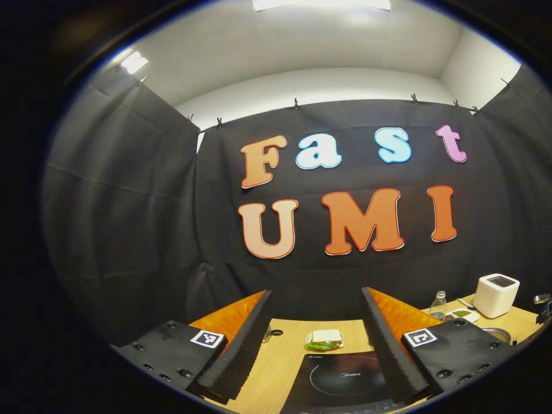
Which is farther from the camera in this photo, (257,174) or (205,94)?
(205,94)

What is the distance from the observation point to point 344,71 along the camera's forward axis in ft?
4.626

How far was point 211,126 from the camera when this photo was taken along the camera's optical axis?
125.6cm

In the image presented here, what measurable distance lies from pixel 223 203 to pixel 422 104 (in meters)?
1.328

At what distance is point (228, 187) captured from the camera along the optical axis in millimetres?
1005

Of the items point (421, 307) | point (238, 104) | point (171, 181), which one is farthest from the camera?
point (238, 104)

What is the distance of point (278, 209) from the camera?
0.849 m

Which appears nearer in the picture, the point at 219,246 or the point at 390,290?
the point at 390,290

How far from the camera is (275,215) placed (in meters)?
0.856

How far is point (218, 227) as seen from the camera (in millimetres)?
979

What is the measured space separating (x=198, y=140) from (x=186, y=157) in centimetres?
23.6

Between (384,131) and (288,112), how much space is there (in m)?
0.560

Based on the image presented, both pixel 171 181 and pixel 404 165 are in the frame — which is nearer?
pixel 404 165

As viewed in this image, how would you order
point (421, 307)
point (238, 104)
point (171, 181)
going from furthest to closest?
1. point (238, 104)
2. point (171, 181)
3. point (421, 307)

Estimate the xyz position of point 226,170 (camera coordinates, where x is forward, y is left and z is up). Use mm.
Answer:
(1030, 292, 237)

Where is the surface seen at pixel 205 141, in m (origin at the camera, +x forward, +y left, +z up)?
(1.143, 0.507, 0.503)

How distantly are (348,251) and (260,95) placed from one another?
1.893 m

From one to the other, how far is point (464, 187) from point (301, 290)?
0.968 m

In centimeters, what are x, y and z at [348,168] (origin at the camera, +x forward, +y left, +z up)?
(75.3, -31.7, 19.9)

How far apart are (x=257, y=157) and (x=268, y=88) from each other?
1.380 m

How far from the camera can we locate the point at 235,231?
0.938 m

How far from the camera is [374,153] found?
2.351 ft

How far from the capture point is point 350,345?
17.31 inches
